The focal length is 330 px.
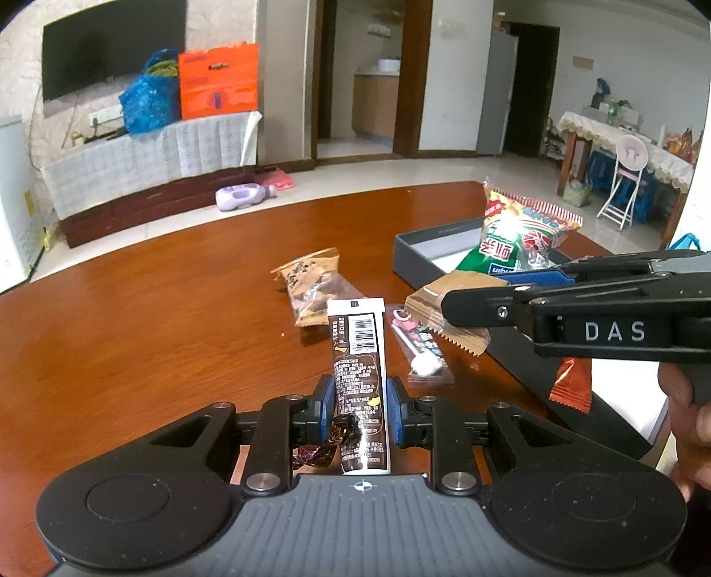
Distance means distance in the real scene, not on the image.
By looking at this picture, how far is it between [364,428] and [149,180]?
177.3 centimetres

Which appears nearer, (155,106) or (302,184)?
(155,106)

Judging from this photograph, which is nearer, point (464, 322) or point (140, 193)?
point (464, 322)

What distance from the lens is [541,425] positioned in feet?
0.247

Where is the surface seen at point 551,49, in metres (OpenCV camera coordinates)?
(2.795, -3.644, 3.193)

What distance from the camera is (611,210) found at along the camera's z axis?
2088 millimetres

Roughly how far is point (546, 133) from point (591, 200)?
7.075ft

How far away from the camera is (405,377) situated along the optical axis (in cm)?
24.3

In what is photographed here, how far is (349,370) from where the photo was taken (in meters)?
0.149

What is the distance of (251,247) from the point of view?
38.4 centimetres

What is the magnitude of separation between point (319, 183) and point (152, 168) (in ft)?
3.401

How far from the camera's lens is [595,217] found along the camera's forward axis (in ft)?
7.330

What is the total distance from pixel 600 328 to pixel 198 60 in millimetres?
1803

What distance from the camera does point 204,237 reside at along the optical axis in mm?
400

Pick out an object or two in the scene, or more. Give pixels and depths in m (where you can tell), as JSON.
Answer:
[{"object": "long brown-and-white glossy tube packet", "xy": [361, 377], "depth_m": 0.146}, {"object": "crinkled nut bag", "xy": [311, 289], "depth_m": 0.282}, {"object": "shallow grey rectangular box", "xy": [418, 249]}, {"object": "table", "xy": [156, 320], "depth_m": 0.271}, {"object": "puffy green-red snack bag", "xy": [520, 231], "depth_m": 0.280}, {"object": "slim clear lollipop wrapper", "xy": [420, 344]}]

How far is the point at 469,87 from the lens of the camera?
2690 millimetres

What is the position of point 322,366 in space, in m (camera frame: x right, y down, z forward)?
(-0.028, 0.052, 0.248)

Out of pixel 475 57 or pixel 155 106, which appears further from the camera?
pixel 475 57
